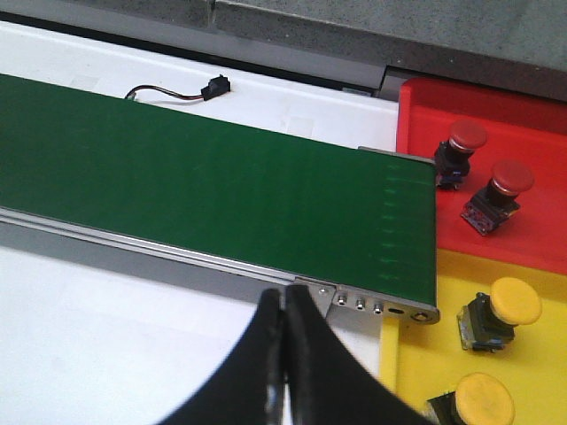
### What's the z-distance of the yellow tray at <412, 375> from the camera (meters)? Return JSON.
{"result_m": 0.369}

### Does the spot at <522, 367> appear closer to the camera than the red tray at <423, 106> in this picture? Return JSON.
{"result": true}

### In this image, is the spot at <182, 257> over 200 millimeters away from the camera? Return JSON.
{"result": true}

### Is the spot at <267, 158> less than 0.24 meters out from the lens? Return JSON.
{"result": false}

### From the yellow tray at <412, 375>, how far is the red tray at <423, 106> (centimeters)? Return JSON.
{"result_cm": 34.5}

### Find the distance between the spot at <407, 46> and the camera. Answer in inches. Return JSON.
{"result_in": 20.0}

